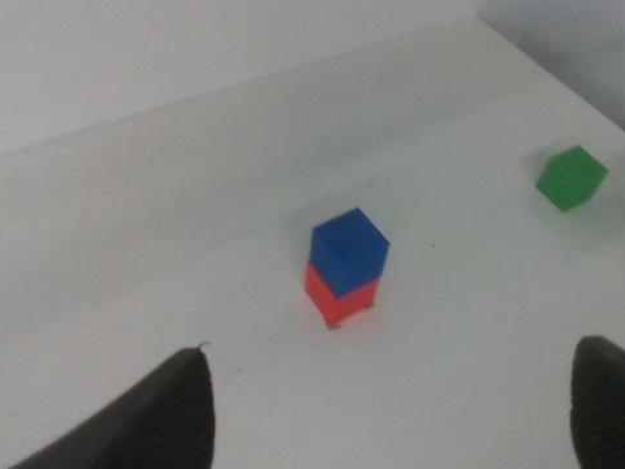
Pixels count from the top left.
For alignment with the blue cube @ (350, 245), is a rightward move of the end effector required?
No
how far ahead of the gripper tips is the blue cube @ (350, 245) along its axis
About 36.6 centimetres
